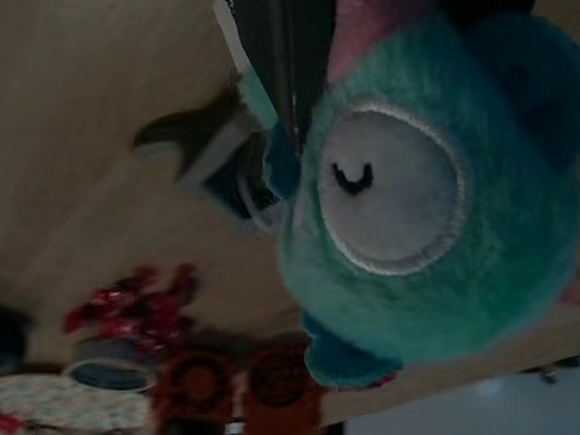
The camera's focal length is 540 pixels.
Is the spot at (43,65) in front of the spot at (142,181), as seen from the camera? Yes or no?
yes
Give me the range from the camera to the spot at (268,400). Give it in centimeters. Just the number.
43.8
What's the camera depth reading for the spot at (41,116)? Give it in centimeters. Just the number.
26.2
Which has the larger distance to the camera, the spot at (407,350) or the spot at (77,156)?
spot at (77,156)
